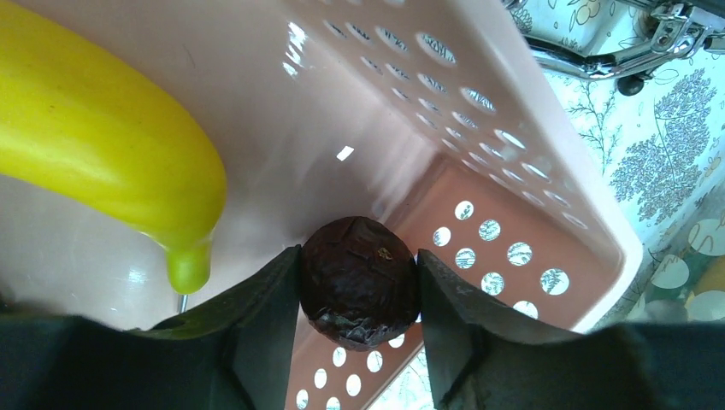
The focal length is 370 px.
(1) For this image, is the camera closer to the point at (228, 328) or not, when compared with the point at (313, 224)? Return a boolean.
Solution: True
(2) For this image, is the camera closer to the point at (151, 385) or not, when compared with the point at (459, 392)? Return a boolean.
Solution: True
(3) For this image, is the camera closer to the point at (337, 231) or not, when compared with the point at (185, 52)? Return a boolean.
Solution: False
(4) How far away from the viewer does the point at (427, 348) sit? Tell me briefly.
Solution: Depth: 120 mm.
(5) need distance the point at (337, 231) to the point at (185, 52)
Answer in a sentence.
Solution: I'd say 75 mm.
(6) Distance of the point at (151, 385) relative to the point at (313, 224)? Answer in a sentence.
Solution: I'd say 107 mm.
